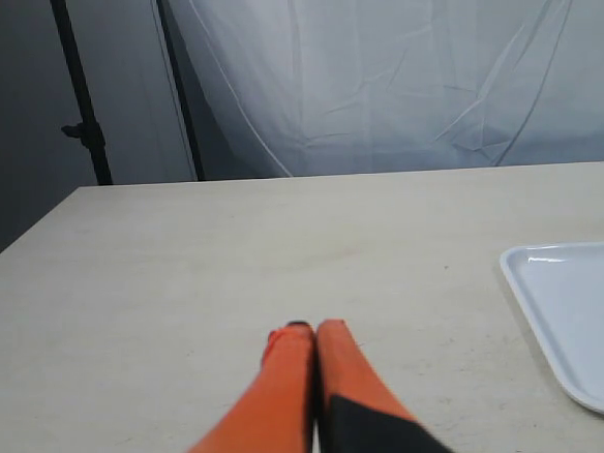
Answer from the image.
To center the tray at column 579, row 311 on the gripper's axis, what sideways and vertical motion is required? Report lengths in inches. It's 8.8 in right and 5.7 in down.
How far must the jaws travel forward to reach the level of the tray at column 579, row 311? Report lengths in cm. 27.5 cm along the approach axis.
